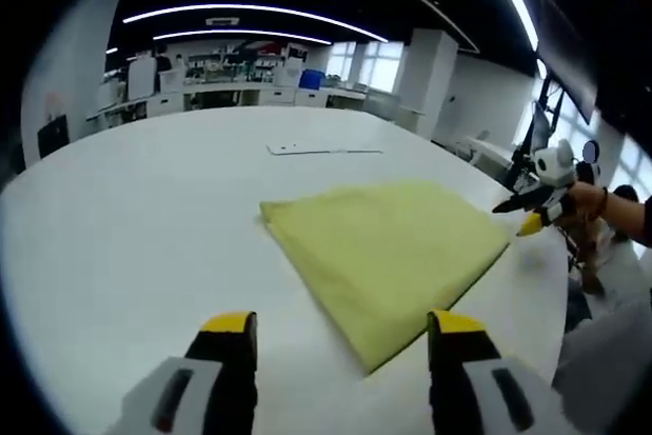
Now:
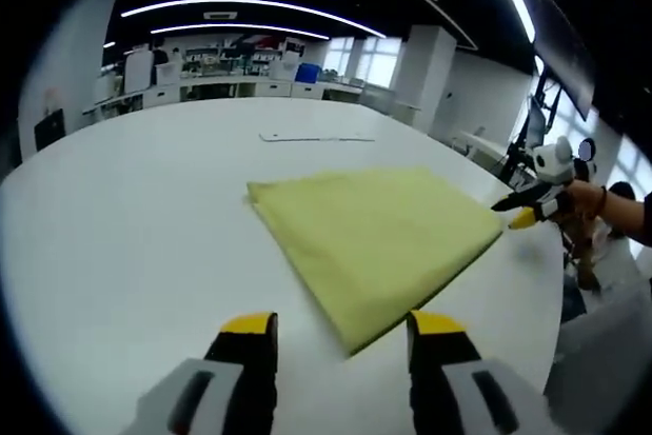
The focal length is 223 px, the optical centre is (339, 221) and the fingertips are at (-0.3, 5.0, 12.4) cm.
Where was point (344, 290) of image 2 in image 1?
[361, 311]
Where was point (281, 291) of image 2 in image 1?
[298, 313]
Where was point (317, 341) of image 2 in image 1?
[335, 361]
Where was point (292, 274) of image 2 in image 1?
[309, 297]
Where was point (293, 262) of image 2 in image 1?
[310, 285]
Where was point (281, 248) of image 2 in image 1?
[297, 270]
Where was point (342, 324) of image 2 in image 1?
[360, 345]
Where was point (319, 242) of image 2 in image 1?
[334, 264]
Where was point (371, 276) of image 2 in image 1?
[386, 296]
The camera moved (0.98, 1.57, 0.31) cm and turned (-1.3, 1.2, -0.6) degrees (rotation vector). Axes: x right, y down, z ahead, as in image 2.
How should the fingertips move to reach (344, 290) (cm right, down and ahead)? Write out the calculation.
Same point in image 1: (361, 311)
Lens distortion: too large to triangulate
Estimated depth ≈ 17.5 cm
Right of the camera ≈ 0.4 cm
Down from the camera ≈ 5.6 cm
From the fingertips = (right, down, depth) - fingertips = (0.4, 5.6, 17.5) - (-0.3, 5.0, 12.4) = (0.7, 0.6, 5.1) cm
Between the fingers? no
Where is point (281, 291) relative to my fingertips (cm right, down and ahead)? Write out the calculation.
Same point in image 1: (298, 313)
Lens distortion: too large to triangulate
Estimated depth ≈ 16.4 cm
Right of the camera ≈ -4.5 cm
Down from the camera ≈ 5.5 cm
From the fingertips = (right, down, depth) - fingertips = (-4.5, 5.5, 16.4) - (-0.3, 5.0, 12.4) = (-4.2, 0.5, 4.0) cm
Between the fingers? no
